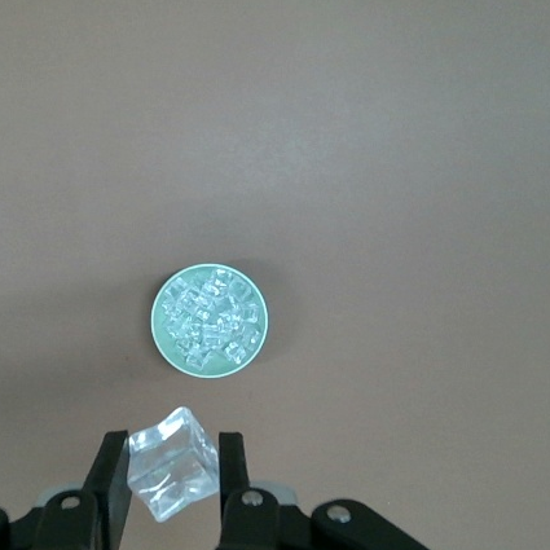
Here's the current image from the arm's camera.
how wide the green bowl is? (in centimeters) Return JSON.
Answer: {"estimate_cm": 13.4}
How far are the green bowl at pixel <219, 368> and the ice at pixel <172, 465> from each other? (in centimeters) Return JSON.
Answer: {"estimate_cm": 43.6}
